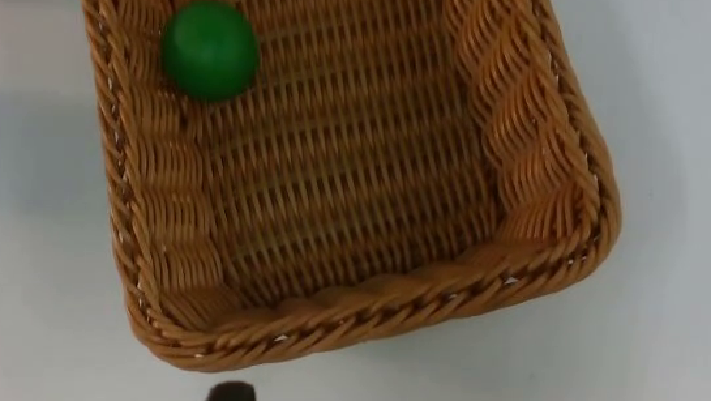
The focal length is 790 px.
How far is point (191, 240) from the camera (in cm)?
34.3
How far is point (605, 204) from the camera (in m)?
0.30
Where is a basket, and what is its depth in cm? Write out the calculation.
Position in the image: (530, 120)
Opposite edges: (102, 135), (569, 60)
Span in pixels = sqrt((569 - 102)^2 + (135 - 60)^2) = 473 px
Physical span: about 18.9 cm
Depth = focal length * physical span / span in pixels = 790 * 18.9 / 473 = 31.6 cm
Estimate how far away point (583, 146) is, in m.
0.31
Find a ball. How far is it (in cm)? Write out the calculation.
Position in the image: (210, 47)
Opposite edges: (210, 0), (210, 102)
Span in pixels = 102 - 0 = 102 px
Physical span: about 4.4 cm
Depth = focal length * physical span / span in pixels = 790 * 4.4 / 102 = 34.1 cm
